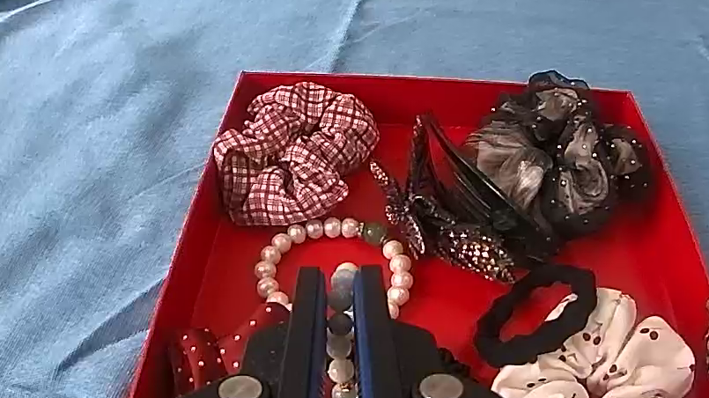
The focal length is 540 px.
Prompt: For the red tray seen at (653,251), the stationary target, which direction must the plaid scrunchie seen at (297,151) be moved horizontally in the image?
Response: right

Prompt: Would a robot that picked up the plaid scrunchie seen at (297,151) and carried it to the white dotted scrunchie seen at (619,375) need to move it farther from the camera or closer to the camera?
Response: closer

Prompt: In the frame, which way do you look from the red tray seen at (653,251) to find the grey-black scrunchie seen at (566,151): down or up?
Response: up

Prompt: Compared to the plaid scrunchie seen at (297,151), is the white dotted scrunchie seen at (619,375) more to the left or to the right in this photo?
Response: right

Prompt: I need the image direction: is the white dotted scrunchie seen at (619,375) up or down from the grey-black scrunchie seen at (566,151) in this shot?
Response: down

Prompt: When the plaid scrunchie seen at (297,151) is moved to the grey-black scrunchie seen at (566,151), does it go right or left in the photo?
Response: right

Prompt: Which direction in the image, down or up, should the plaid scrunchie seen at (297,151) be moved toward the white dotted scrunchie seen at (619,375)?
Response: down

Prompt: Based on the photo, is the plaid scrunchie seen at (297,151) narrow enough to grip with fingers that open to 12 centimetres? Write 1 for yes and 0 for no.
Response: 1

